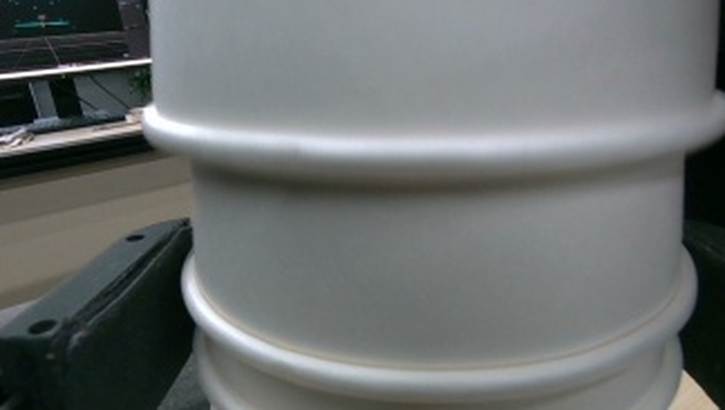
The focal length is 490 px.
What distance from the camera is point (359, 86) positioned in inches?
1.81

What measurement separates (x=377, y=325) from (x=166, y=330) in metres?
0.048

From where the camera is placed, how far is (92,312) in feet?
0.220

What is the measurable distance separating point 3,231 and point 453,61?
139.4cm

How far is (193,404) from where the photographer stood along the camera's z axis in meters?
1.375

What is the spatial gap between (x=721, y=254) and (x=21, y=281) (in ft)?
4.707

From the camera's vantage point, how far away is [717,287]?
0.239ft

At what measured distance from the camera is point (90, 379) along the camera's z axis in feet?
0.213

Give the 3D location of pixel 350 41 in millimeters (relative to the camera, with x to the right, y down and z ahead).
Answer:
(-1, -15, 45)

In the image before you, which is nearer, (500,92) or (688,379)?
(500,92)

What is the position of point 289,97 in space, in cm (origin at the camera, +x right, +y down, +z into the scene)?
(-0.7, -1.1, 4.9)

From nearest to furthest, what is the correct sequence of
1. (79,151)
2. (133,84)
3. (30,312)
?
(30,312)
(79,151)
(133,84)

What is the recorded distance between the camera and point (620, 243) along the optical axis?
5.2 centimetres

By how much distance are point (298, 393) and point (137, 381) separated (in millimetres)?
33

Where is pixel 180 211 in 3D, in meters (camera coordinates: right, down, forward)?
(-0.505, 0.018, 1.373)

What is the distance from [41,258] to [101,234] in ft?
0.459

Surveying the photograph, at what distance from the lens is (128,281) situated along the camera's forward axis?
0.075 metres

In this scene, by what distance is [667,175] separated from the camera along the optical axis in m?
0.054

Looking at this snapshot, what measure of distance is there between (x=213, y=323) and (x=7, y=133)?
1586mm

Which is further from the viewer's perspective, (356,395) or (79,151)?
(79,151)

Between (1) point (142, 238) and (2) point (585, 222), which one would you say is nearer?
(2) point (585, 222)

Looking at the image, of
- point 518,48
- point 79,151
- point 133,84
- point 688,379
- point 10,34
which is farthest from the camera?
point 133,84

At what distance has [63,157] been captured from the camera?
1.009 meters
